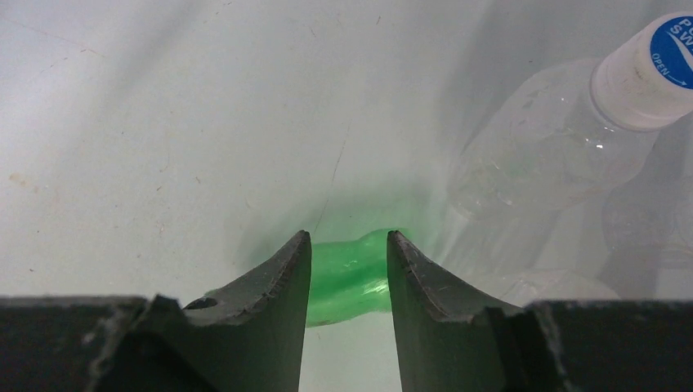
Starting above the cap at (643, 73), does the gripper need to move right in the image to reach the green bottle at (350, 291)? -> no
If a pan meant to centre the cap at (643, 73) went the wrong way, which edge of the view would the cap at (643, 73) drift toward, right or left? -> right
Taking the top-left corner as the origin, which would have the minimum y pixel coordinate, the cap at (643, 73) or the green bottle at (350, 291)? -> the cap
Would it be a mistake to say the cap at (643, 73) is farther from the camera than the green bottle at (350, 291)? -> yes
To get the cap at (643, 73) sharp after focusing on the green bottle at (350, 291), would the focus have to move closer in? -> yes
